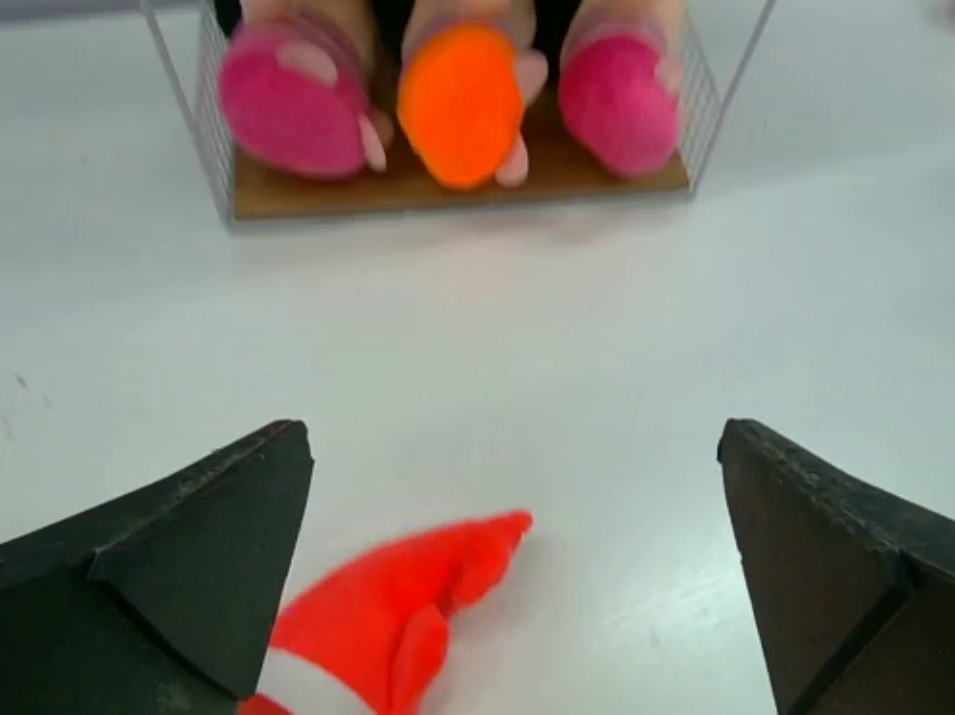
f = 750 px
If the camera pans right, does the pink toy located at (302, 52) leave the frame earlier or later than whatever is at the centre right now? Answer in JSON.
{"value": "earlier"}
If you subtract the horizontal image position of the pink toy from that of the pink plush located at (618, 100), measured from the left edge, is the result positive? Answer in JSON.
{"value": "yes"}
